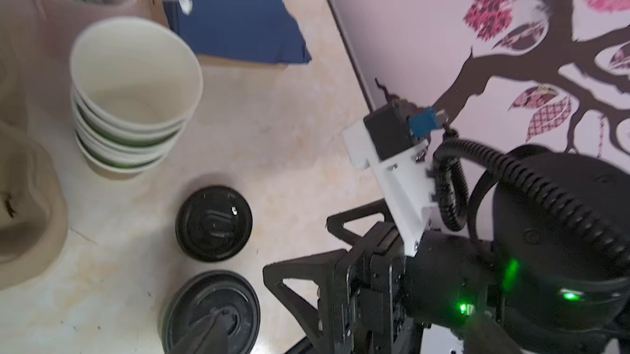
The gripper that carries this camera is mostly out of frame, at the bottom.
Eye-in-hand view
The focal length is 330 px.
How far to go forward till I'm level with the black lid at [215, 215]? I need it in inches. About 11.2 in.
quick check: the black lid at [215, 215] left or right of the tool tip Left.
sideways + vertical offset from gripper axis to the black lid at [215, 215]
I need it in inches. Left by 6.5 in, down by 6.9 in.
